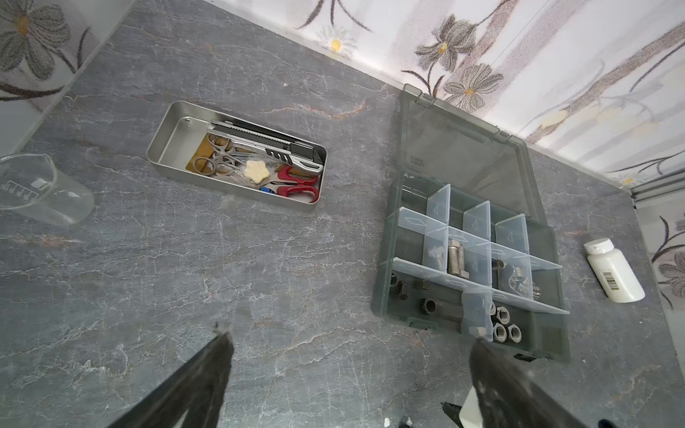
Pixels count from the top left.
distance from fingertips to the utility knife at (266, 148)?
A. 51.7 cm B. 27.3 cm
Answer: B. 27.3 cm
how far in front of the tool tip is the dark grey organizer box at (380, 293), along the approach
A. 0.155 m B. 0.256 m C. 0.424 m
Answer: A. 0.155 m
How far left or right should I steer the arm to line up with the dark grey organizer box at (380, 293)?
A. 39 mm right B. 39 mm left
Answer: A. 39 mm right
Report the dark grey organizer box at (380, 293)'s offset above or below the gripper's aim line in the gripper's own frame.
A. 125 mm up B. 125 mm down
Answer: B. 125 mm down
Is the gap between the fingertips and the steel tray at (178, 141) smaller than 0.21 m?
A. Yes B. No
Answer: B. No
